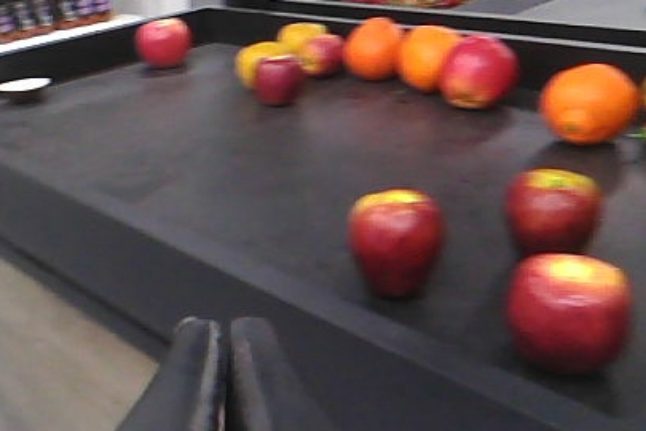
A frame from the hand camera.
[request] Do you know how wide the orange at (589, 101) is? Measure in mm. Roughly is fine.
[reply] Just about 95mm.
[request] Before I pick it up, is the dark red apple at (160, 42) wider than 200mm?
[reply] Nope
[request] What's the range from the camera to the fruit at (554, 205)? Measure in mm. Roughly is fine.
[reply] It's 627mm away.
[request] The dark red apple at (160, 42) to the fruit at (554, 205), how far? Measure in mm. Roughly is fine.
[reply] About 906mm, straight-line.
